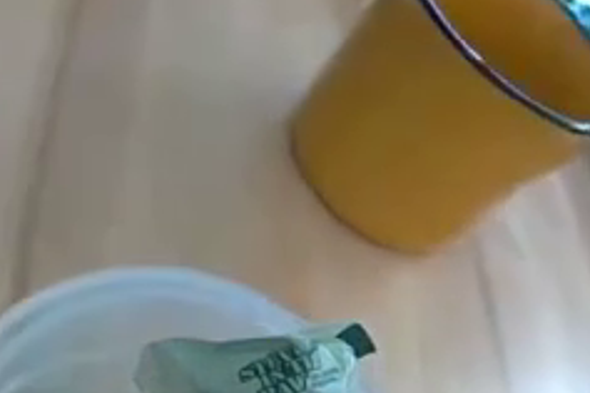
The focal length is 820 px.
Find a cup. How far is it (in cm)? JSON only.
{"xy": [456, 105], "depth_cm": 29.6}
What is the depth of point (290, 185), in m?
0.350
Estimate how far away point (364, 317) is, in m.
0.329
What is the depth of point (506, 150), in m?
0.308
